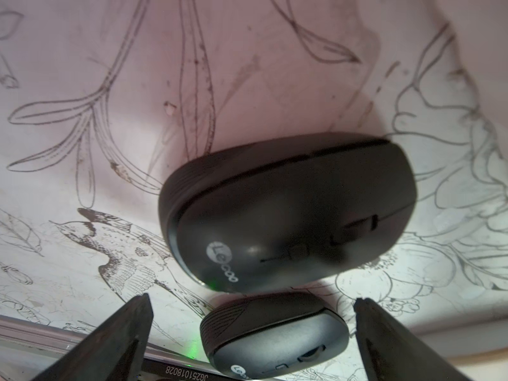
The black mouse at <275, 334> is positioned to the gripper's right.
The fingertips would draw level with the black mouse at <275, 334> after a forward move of 0.013 m.
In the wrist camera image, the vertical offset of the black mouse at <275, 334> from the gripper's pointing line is 0.039 m down.
